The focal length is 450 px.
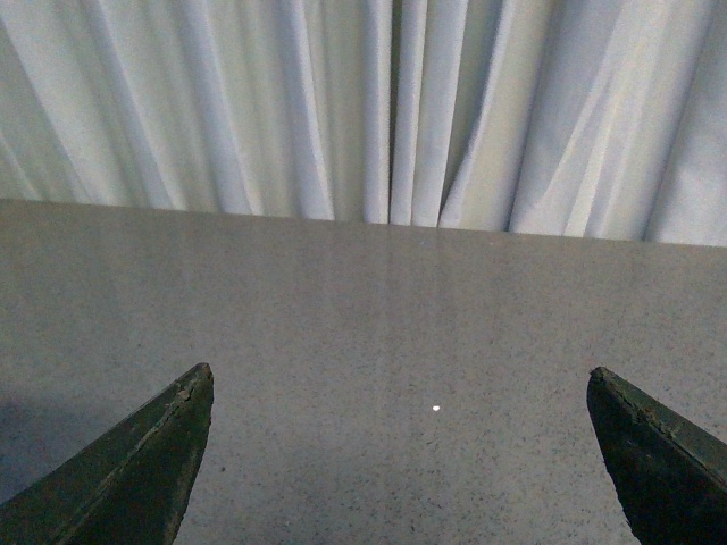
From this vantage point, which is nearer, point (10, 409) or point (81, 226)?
point (10, 409)

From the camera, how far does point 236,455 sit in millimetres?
351

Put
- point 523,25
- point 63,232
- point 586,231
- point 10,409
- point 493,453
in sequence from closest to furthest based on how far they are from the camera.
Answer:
1. point 493,453
2. point 10,409
3. point 523,25
4. point 586,231
5. point 63,232

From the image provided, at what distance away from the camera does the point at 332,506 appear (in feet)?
1.031

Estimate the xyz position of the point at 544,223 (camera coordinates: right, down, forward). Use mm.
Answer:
(253, -77, 632)

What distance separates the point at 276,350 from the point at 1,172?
68.9 cm

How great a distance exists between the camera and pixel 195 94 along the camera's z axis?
0.649 metres

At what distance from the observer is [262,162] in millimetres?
705

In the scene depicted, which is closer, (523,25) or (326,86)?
(523,25)

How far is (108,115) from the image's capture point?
704mm

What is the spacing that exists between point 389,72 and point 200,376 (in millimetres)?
559

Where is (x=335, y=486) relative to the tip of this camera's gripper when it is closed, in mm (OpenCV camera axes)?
(-28, 129, 226)

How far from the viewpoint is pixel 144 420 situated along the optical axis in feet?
0.255

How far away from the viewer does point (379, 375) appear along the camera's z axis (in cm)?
42.2

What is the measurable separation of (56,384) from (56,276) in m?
0.223

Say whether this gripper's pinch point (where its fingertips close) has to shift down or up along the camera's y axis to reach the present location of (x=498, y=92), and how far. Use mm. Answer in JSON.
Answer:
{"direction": "up", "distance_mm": 251}

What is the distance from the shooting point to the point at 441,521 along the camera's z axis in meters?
0.303

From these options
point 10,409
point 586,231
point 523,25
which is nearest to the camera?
point 10,409

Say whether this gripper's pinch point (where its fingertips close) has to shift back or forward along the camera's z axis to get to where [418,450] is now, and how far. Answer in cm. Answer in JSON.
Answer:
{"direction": "forward", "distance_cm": 25.2}

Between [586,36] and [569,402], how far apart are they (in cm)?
38.5

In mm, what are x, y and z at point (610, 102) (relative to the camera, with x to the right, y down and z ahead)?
(283, -201, 515)

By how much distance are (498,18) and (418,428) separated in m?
0.445

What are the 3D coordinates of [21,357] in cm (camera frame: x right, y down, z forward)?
(-34.5, 8.0, 45.1)

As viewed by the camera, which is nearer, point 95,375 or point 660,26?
point 95,375

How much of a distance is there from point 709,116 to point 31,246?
900 mm

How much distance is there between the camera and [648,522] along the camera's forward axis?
8.1 centimetres

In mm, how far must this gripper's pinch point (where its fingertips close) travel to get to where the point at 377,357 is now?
348
